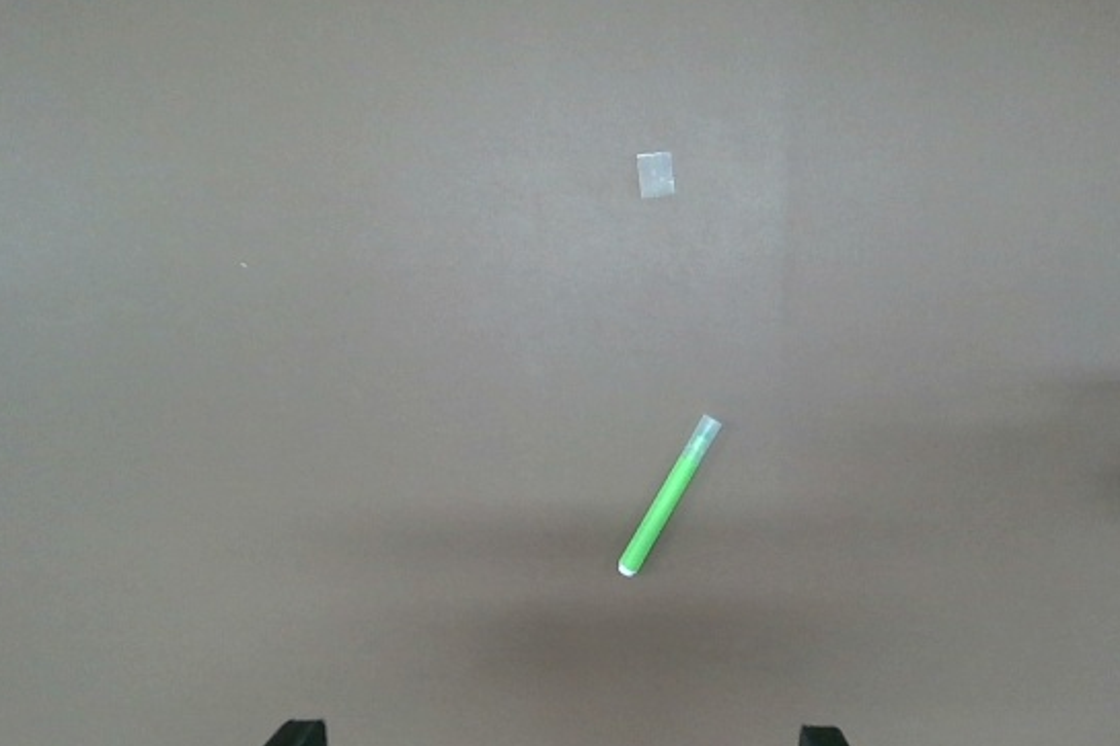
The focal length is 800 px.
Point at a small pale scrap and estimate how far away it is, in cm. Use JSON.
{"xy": [654, 165], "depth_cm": 55.8}
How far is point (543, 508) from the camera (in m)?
0.592
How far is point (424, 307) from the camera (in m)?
0.574
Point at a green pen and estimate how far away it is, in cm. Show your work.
Position in the image: (673, 492)
Endpoints: (623, 575), (712, 420)
Span in the image = √((712 − 623)² + (575 − 420)²) = 179 px
Actual span ≈ 13.2 cm
Depth = focal length × actual span ÷ span in the image = 800 × 13.2 ÷ 179 = 59.0 cm
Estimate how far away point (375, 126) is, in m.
0.557
